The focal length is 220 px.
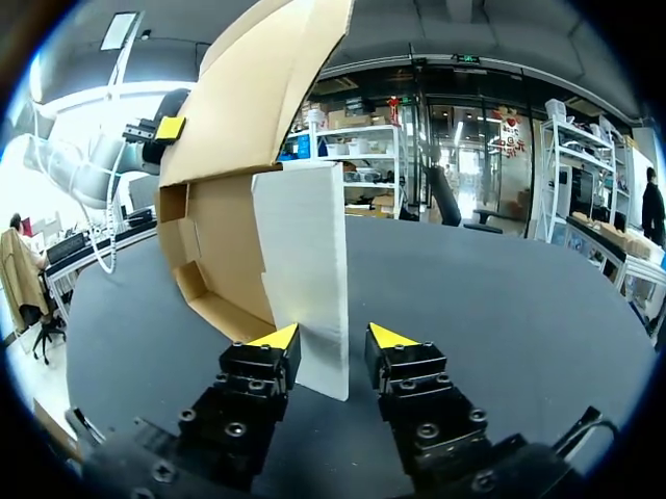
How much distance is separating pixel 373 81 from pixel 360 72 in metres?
0.844

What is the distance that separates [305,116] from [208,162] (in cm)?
338.7

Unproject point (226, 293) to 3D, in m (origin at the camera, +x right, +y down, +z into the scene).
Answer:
(-0.121, 0.048, 0.218)

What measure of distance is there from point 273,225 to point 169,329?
188 millimetres

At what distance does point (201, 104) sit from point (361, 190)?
3.102 metres

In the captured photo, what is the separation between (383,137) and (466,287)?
2694 millimetres

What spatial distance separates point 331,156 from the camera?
2.758 meters

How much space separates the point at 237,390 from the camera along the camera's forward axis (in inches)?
2.56

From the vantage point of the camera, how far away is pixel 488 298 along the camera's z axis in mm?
201

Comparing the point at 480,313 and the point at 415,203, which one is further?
the point at 415,203

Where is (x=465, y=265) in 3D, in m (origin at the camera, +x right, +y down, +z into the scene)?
(0.193, 0.023, 0.285)

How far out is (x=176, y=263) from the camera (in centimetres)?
21.9

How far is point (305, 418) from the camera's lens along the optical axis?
0.102 m

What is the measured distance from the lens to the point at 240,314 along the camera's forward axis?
202 mm

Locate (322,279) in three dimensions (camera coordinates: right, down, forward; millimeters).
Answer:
(-5, 12, 87)

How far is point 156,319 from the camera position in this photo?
0.583 ft

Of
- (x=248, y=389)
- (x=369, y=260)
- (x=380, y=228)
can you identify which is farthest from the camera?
(x=380, y=228)

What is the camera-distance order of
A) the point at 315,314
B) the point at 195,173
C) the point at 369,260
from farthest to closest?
the point at 369,260 → the point at 195,173 → the point at 315,314

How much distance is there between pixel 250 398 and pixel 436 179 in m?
1.475

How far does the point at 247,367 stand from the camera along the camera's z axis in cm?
7.3

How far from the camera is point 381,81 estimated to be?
126.46 inches

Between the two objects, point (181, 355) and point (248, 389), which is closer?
point (248, 389)

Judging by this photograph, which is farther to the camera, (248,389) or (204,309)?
(204,309)
